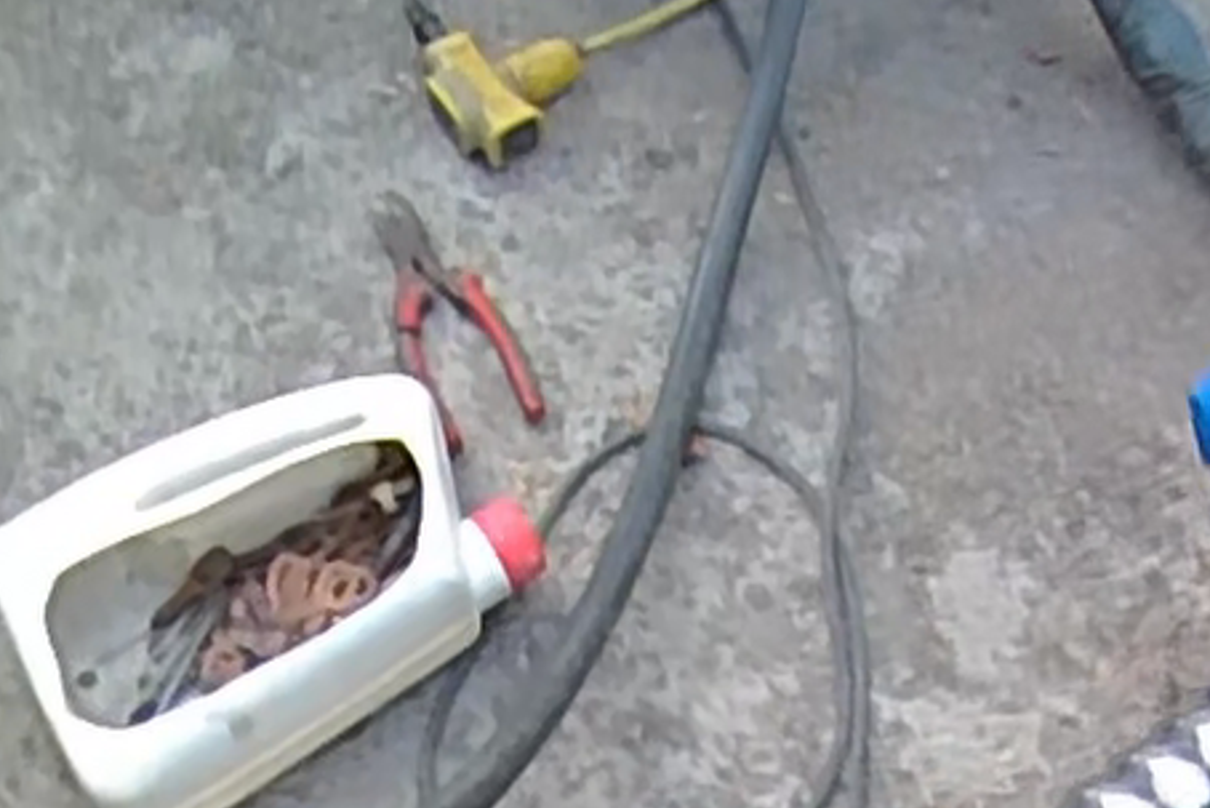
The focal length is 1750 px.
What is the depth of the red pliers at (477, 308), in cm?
97.2
